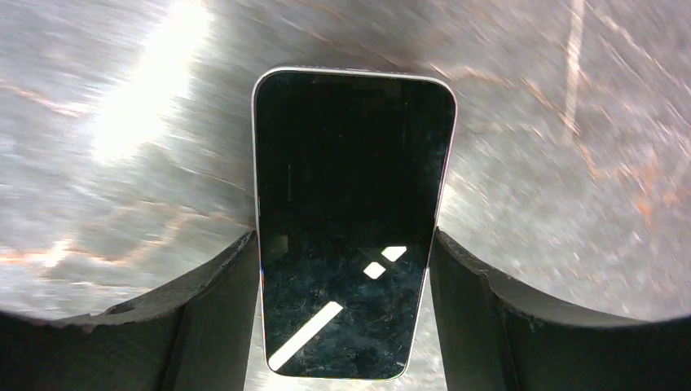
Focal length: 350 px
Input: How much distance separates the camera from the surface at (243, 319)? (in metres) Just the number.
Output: 0.115
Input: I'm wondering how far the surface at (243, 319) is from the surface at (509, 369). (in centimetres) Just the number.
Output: 8.0
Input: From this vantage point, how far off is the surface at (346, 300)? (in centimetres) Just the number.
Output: 15.4
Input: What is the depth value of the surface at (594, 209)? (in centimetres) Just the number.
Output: 18.7
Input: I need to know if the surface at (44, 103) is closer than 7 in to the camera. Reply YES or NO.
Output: YES.
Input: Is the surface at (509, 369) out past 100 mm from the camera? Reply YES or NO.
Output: NO.
